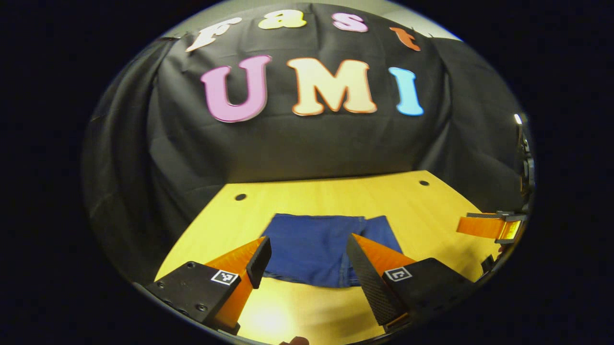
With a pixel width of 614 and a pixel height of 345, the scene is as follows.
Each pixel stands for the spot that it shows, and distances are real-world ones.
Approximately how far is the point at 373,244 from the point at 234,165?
0.650 meters

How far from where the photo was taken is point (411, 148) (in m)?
0.627

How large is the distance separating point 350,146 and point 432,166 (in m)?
0.574

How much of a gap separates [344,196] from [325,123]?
341 mm

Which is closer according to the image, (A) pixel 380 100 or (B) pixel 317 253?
(B) pixel 317 253

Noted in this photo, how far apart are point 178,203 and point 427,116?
55.94 inches

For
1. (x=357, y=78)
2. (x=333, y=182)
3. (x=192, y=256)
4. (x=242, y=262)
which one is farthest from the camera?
(x=333, y=182)

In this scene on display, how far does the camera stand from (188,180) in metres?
0.628

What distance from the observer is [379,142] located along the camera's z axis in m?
0.599

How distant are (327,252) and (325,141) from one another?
44.9 cm

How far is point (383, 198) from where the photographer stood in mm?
578

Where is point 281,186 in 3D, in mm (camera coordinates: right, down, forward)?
(-123, 56, 725)

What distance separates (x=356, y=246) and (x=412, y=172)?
844 millimetres

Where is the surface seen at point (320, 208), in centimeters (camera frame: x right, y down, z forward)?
(5.1, 14.0, 56.2)

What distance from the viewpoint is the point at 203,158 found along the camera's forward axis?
23.49 inches

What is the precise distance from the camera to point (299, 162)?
25.02 inches

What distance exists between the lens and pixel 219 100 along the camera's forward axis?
1.513 feet

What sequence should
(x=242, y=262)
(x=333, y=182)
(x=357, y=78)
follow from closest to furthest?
(x=242, y=262)
(x=357, y=78)
(x=333, y=182)

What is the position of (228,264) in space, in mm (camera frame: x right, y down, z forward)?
(-55, 70, 80)

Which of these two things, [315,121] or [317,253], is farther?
[315,121]

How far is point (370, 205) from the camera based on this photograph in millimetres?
548

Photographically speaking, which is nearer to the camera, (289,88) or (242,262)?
(242,262)

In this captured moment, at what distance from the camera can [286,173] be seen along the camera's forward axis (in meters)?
0.662
